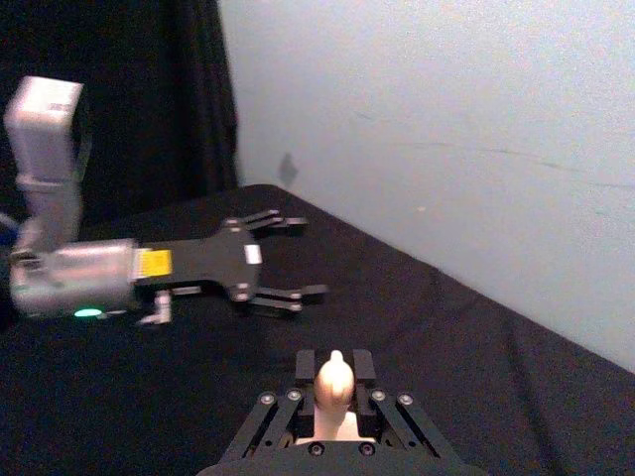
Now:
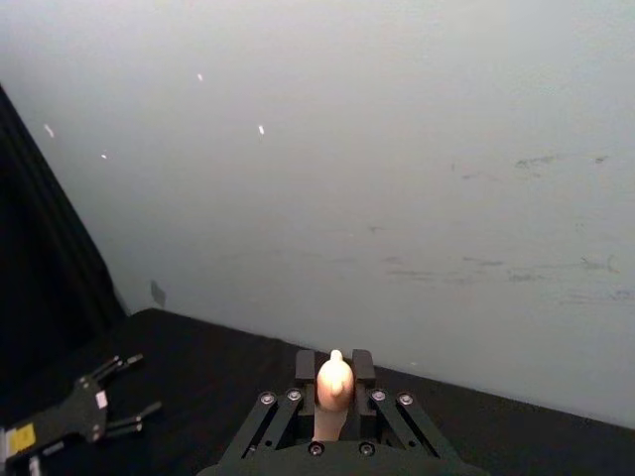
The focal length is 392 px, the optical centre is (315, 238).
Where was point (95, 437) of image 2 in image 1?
[241, 297]
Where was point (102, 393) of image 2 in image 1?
[254, 246]
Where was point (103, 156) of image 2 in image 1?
out of view
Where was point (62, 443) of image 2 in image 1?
[198, 288]
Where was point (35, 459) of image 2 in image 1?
[163, 294]
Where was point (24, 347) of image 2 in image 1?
[138, 180]
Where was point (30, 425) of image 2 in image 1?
[166, 252]
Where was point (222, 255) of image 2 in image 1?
[404, 139]
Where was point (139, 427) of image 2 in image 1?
[295, 307]
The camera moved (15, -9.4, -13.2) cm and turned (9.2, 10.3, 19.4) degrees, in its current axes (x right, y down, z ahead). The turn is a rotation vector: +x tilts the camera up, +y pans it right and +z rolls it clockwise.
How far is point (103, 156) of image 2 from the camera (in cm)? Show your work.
Match in image 1: out of view, so can't triangulate
Estimated depth ≈ 75.9 cm
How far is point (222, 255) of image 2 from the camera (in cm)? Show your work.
Match in image 1: (404, 139)
Lens distortion: small
With the camera's turn undone = (404, 139) rotated by (-9.2, -10.3, -19.4) degrees = (306, 193)
Disparity in x = 306 - 222 = 84 px
Pixels from centre = 306 - 315 = -9 px
Depth = (focal length * move right - pixels from centre * move ahead) / disparity = (392 * 15 - (-9) * (-13.2)) / 84 = (5880 - 118.8) / 84 = 5761.2 / 84 = 68.6 cm
